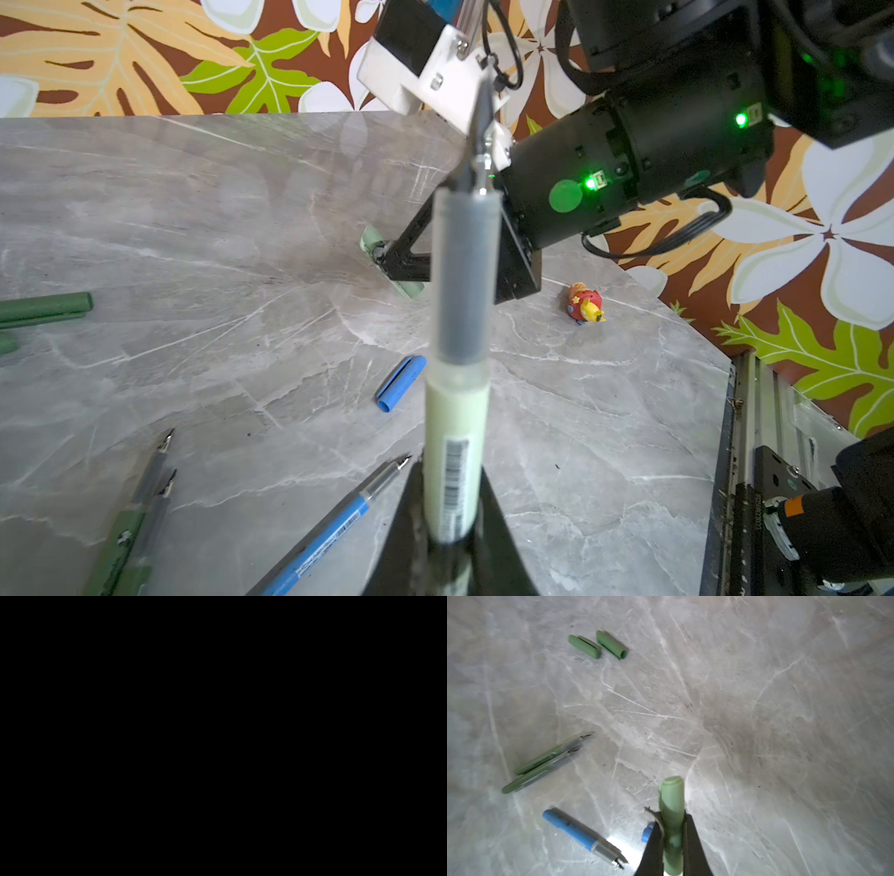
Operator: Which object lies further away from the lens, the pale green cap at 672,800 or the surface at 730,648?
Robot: The surface at 730,648
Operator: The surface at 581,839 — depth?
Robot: Approx. 18.8 cm
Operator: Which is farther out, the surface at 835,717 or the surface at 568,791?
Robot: The surface at 568,791
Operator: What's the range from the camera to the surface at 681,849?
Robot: Approx. 8.7 cm
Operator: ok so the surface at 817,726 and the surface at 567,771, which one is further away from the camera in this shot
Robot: The surface at 567,771
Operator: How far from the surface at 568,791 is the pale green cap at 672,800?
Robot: Approx. 19.3 cm
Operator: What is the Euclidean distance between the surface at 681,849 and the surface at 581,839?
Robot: Approx. 16.1 cm
